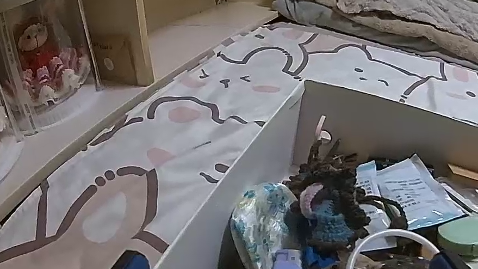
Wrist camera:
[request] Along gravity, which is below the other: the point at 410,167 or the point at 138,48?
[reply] the point at 410,167
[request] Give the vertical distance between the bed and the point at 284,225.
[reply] 0.045 m
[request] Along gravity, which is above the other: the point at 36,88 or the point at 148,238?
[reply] the point at 36,88
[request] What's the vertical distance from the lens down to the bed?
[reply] 0.253 m
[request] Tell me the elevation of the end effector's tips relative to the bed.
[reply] 0.145 m
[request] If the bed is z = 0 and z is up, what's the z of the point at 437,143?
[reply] 0.072 m
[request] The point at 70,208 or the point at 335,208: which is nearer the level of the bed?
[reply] the point at 70,208
